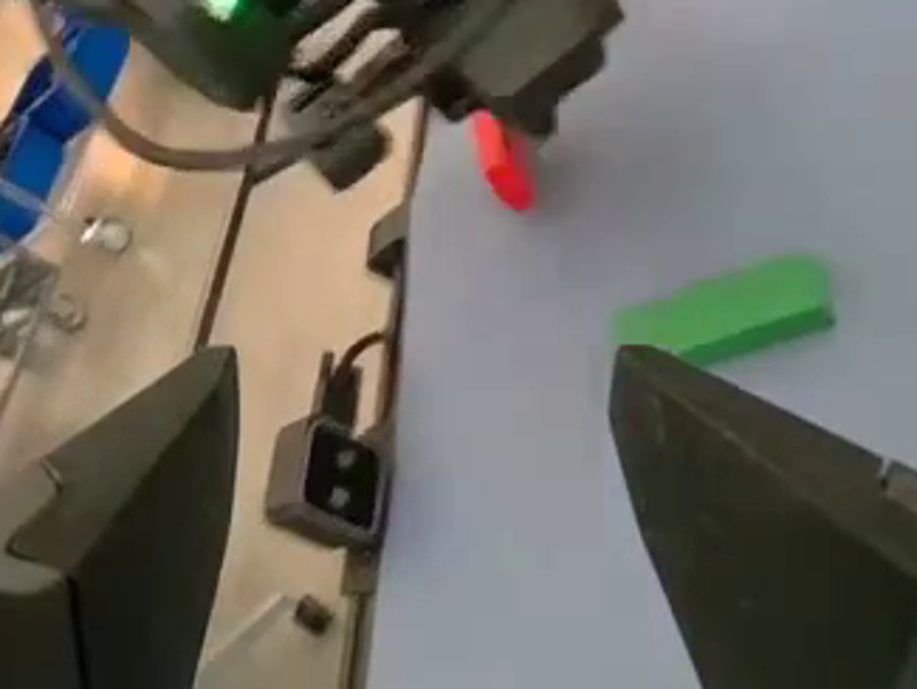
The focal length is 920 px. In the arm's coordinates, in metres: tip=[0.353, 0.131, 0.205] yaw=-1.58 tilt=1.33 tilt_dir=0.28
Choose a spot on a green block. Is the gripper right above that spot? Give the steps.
Green block: pixel (757, 306)
Where the gripper would land: right of the image
Gap right in the image ≈ -0.015 m
Gap up in the image ≈ 0.141 m
Image right, in the arm's axes = (cos(yaw), sin(yaw)) = (cos(-1.58), sin(-1.58)) = (-0.009, -1.000)
Image up, in the arm's axes = (-sin(yaw), cos(yaw)) = (1.000, -0.009)
Move = gap right × image right + gap up × image up = -0.015 × (-0.009, -1.000) + 0.141 × (1.000, -0.009) = (0.141, 0.014) m
Target = tip + move = (0.353, 0.131) + (0.141, 0.014) = (0.494, 0.145) m
Length of the move = √(0.141² + 0.014²) = 0.142 m
Lined up (within 0.02 m)? 0.142 ≥ 0.02, so no
